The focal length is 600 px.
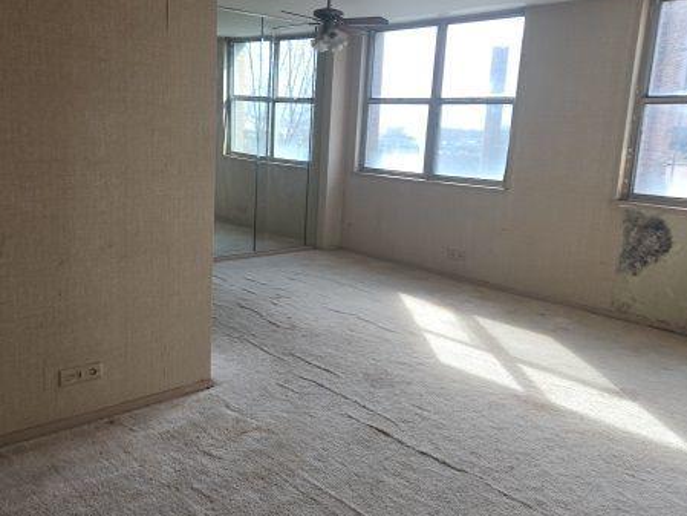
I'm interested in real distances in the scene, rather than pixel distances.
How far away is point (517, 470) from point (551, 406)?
2.37 feet

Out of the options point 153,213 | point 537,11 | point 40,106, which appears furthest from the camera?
point 537,11

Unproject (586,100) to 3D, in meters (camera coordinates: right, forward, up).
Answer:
(1.83, 4.64, 1.20)

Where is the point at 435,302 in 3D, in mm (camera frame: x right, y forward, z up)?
(717, 4831, -347)

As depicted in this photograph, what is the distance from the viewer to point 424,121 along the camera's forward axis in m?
5.80

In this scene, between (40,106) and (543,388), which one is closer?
(40,106)

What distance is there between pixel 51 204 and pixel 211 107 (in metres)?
0.86

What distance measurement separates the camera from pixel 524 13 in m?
4.93

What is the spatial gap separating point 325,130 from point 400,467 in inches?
174

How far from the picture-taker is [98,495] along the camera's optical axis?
211 centimetres

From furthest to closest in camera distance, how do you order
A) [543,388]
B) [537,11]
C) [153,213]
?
1. [537,11]
2. [543,388]
3. [153,213]

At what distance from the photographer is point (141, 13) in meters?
2.44

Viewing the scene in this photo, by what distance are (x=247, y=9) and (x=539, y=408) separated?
428 cm

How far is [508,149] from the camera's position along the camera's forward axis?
5.20 meters

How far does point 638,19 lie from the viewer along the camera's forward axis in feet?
14.1

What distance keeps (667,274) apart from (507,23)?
238 centimetres

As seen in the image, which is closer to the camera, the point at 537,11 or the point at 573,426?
the point at 573,426

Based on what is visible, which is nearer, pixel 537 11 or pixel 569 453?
pixel 569 453

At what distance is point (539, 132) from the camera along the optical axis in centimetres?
494

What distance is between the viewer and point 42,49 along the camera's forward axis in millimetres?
2181

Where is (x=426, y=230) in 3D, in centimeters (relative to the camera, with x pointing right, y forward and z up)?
(78, 583, 27)

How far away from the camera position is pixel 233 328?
12.8 ft

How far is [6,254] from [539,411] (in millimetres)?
2534
